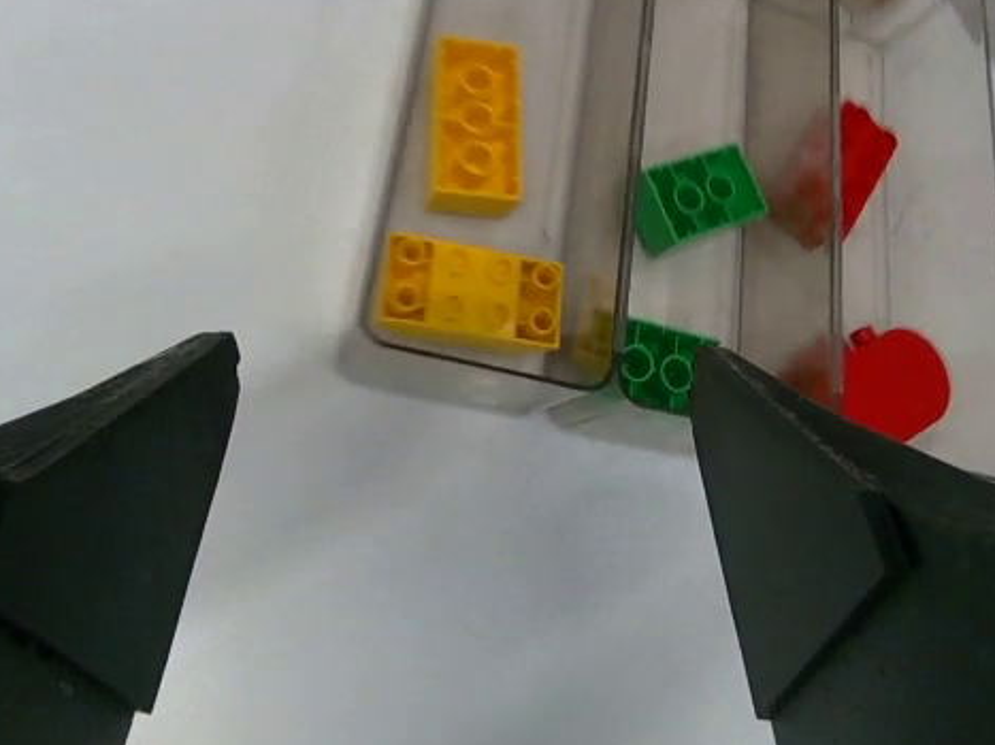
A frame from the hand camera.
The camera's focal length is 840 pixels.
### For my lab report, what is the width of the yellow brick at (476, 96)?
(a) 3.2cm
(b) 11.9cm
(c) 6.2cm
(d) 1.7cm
a

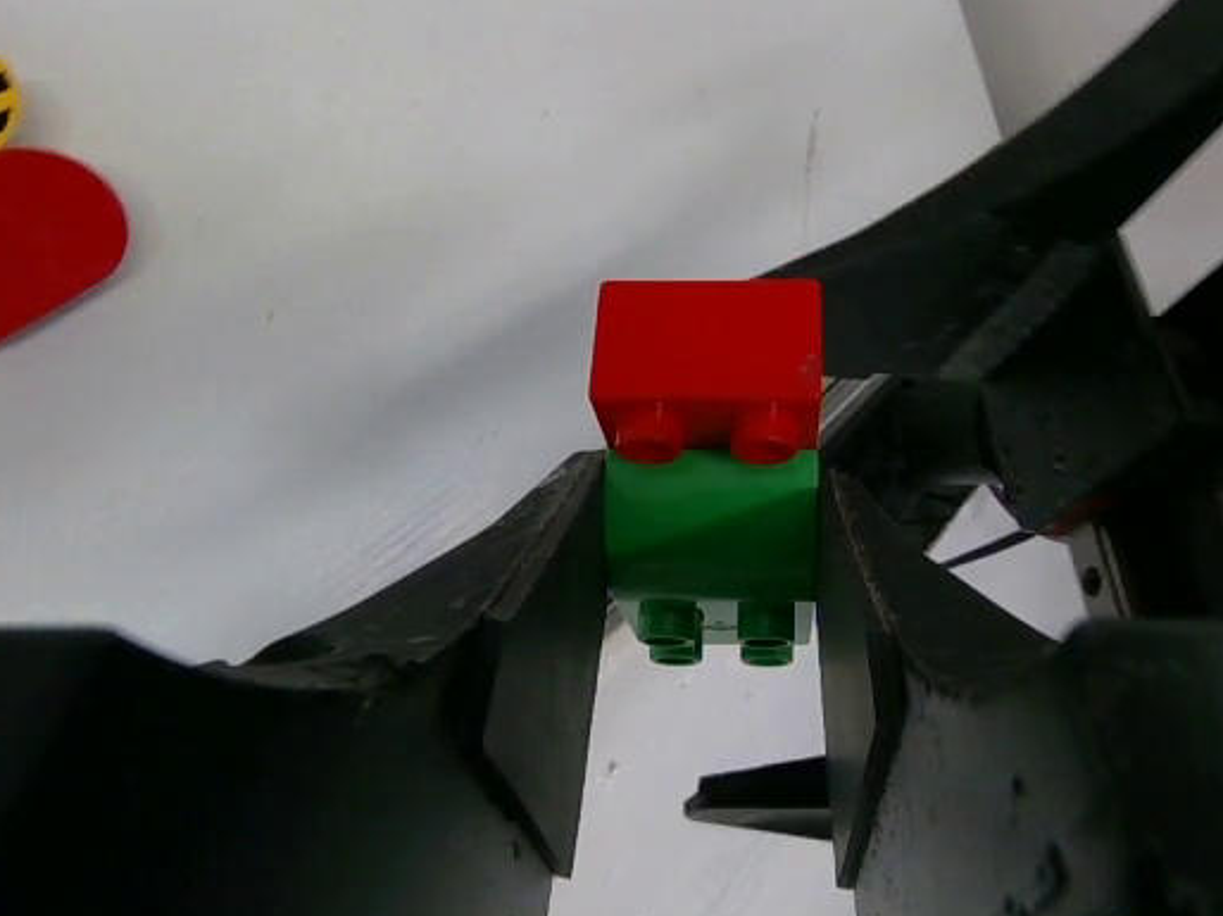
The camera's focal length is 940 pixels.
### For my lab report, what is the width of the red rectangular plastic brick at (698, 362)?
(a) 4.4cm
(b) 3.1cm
b

